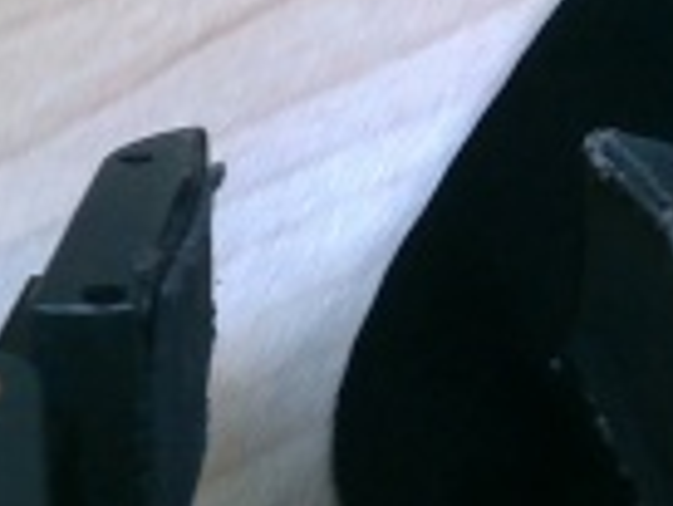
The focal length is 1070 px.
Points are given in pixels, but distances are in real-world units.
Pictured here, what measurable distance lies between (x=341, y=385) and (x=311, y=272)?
0.022m

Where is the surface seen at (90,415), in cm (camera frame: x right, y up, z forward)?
(-1.7, -1.1, 7.4)

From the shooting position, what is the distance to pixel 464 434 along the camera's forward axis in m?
0.099

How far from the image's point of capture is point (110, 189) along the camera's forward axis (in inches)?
3.52

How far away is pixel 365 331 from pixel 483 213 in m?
0.017

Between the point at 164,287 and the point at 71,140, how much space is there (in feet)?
0.189

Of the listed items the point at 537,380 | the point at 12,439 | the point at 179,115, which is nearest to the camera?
the point at 12,439

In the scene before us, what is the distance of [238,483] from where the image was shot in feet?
0.380

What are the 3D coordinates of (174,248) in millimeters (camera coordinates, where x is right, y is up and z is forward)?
(-13, 0, 84)

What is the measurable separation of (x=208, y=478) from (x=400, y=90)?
0.055m

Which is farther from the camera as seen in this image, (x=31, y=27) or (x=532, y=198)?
(x=31, y=27)

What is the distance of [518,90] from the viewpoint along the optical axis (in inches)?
5.11

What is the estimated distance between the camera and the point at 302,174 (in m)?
0.132

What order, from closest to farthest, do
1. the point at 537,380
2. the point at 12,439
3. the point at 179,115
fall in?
the point at 12,439 < the point at 537,380 < the point at 179,115

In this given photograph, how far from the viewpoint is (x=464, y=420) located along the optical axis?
0.327 feet

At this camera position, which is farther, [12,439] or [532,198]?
[532,198]

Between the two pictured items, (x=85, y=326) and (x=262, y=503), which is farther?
(x=262, y=503)

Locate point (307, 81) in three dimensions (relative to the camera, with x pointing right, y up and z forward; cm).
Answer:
(-0.4, 2.2, 13.7)

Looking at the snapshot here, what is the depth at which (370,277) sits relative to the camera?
4.77 inches

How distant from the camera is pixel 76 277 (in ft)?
0.252

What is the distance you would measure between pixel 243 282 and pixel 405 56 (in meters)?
0.038

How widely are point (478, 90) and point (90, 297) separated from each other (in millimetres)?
74

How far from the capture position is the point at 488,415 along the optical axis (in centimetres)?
10.0
